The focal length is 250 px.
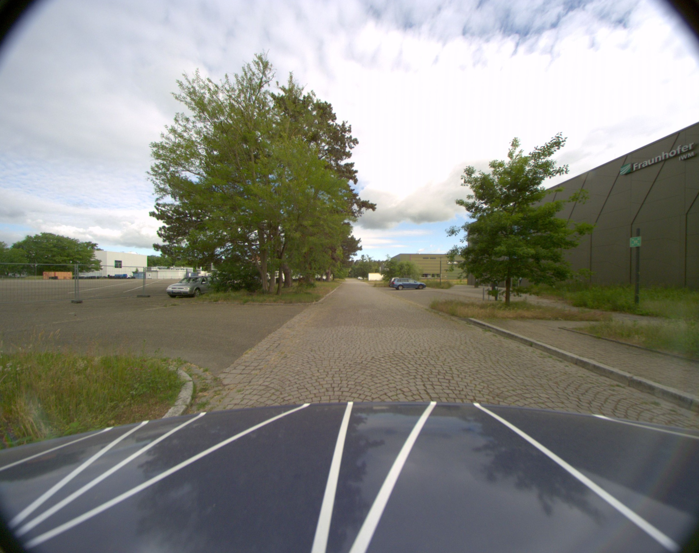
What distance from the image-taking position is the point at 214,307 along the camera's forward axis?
41.5 ft

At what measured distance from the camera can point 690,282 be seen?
1386 centimetres

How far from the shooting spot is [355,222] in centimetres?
1304

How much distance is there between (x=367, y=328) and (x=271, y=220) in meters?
8.37

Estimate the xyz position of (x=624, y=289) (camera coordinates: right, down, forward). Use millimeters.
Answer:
(14841, 558, 13286)

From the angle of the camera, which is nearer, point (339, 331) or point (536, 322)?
point (339, 331)

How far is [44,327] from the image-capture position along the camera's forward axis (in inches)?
300

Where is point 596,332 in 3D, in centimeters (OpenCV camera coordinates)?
(632, 137, 632)

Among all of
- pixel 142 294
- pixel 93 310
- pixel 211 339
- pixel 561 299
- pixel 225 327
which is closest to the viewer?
pixel 211 339

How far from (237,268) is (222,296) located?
7.29 ft

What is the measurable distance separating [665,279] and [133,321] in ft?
90.3

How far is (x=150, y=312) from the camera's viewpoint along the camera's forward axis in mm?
11123

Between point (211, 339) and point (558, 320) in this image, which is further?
point (558, 320)

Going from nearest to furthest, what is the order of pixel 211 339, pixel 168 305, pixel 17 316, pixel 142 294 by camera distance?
pixel 211 339 → pixel 17 316 → pixel 168 305 → pixel 142 294

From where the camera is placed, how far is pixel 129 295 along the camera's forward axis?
18520 millimetres

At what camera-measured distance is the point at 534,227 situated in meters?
9.61

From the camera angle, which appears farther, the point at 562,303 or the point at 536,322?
the point at 562,303

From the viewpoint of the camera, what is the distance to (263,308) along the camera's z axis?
1297 centimetres

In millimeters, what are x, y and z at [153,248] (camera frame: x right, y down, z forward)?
(-15223, -2379, 18904)

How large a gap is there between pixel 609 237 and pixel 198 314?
2713 cm

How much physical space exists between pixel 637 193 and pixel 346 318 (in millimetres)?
21761

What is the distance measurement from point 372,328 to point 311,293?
1344cm

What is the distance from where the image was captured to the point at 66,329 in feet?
24.1
